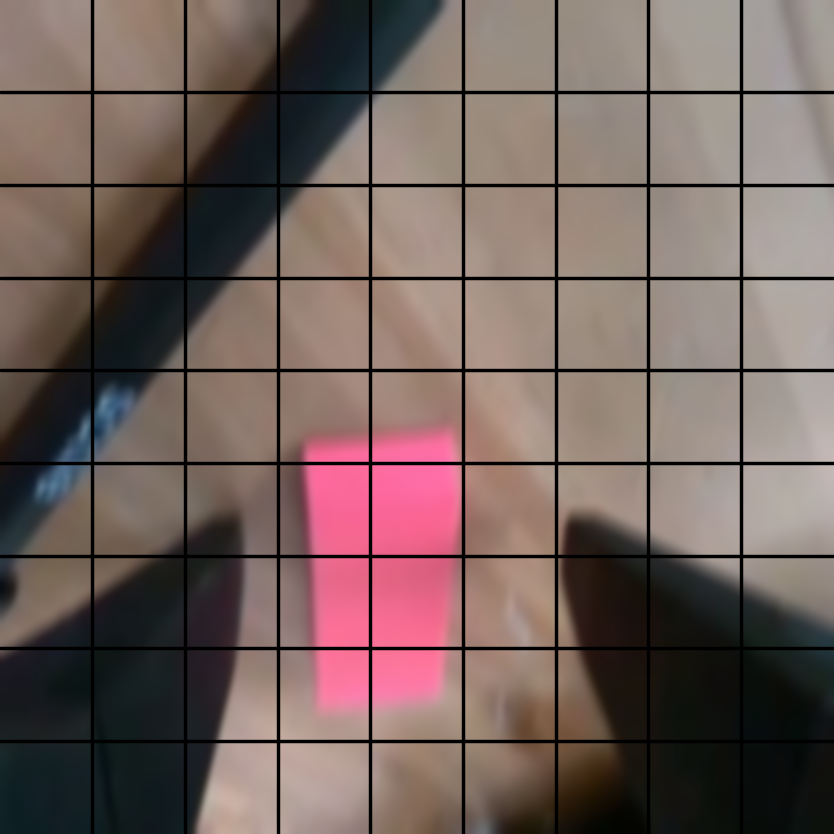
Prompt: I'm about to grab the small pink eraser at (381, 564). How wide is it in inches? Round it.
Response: Somewhere near 1 inch.

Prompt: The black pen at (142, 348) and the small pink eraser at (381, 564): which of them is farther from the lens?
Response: The more distant is the small pink eraser.

